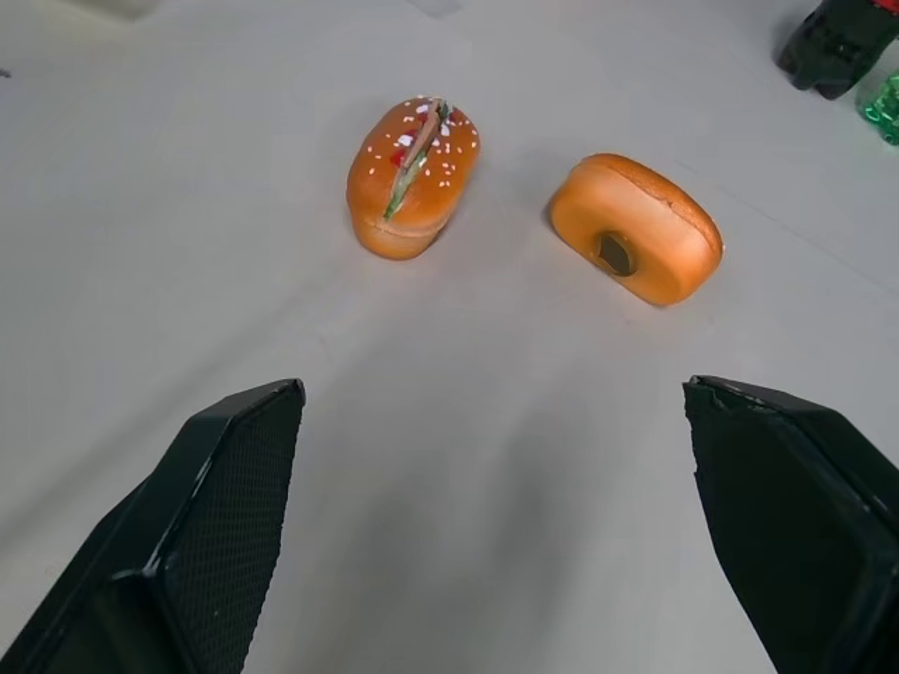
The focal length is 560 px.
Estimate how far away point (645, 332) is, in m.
0.244
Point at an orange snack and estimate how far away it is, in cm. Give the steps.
Location: (615, 211)
Endpoints: (569, 177), (706, 277)
Apparent span = √((706 − 569)² + (277 − 177)²) = 170 px
Real span ≈ 7.7 cm
Depth = focal length × real span / apparent span = 560 × 7.7 / 170 = 25.4 cm
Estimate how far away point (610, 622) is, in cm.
16.1
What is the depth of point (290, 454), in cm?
9.6
